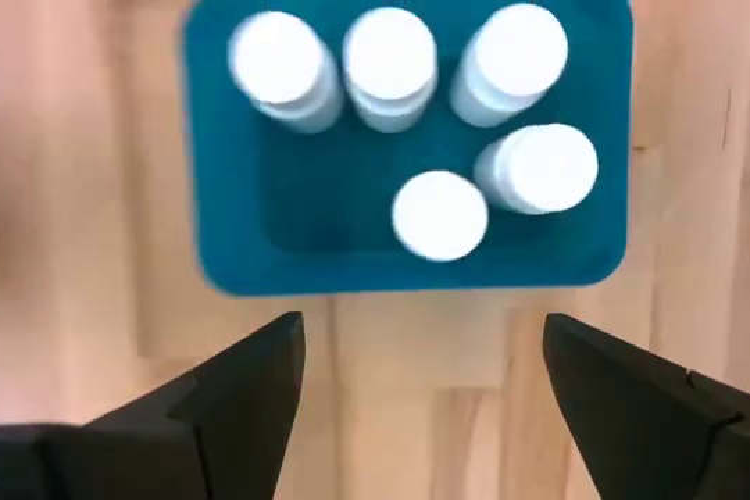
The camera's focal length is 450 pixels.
1. Which side would I find the smooth white cylindrical bottle at pixel <281, 63> on relative to my fingers, left or right?
left
2. Should the TCP slide left or right to align with the white cap at pixel <439, 213>?
right
3. Quick one: depth of the smooth white cylindrical bottle at pixel <281, 63>, in meters? Round it.
about 0.18m
